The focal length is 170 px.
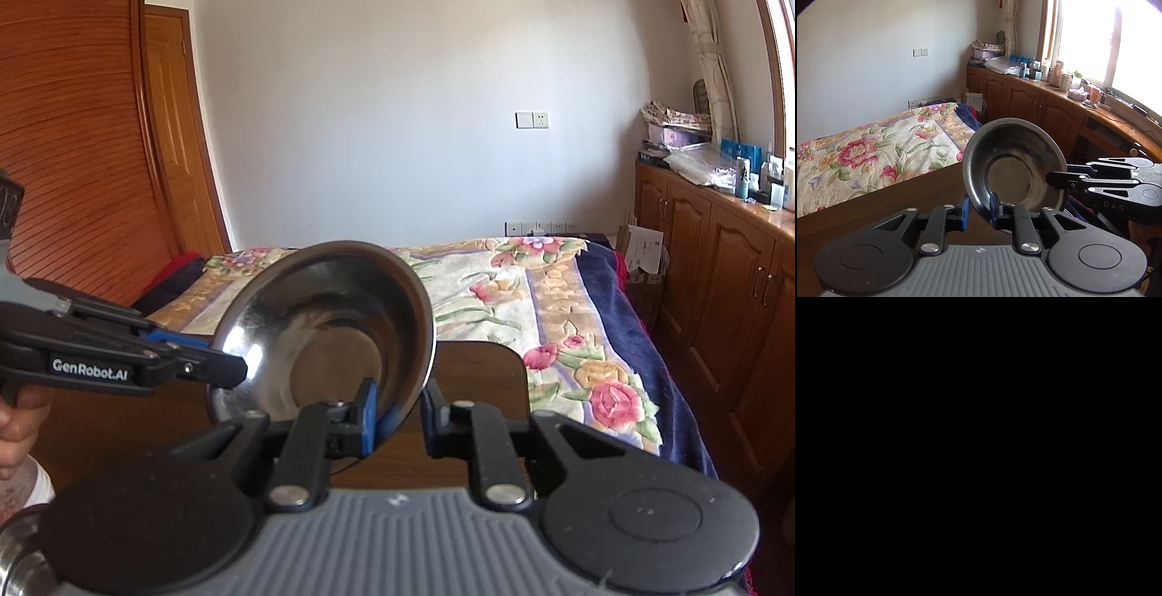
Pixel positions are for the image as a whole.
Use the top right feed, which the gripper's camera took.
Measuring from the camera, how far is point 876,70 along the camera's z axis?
52.78 inches

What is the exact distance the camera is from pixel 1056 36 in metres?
1.31

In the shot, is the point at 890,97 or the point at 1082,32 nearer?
the point at 1082,32

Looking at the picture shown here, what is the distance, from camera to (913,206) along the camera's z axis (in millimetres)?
281

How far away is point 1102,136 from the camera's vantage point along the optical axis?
920 mm

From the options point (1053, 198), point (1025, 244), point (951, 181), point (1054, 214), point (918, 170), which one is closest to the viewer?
point (1025, 244)

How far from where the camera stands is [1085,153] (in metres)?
1.24

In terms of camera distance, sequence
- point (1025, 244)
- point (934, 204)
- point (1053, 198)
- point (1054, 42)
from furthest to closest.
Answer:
point (1054, 42)
point (934, 204)
point (1053, 198)
point (1025, 244)

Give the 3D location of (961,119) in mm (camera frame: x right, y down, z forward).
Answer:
(-152, -277, 1150)

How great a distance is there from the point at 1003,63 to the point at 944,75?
2.373ft

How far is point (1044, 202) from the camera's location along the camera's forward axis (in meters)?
0.19

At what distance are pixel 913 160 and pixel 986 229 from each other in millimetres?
637

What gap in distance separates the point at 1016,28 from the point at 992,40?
446mm

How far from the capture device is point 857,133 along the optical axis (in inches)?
36.27

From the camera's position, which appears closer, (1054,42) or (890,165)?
(890,165)

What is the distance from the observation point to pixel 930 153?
0.84m

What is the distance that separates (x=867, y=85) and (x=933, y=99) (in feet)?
2.79

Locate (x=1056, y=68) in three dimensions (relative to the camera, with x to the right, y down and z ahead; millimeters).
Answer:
(624, -774, 1204)

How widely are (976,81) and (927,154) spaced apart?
1380mm

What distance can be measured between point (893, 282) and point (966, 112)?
1249 millimetres

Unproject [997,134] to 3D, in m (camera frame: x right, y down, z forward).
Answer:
(0.017, -0.029, 0.204)

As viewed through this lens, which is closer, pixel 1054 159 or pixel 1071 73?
pixel 1054 159

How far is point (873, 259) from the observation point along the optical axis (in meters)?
0.05
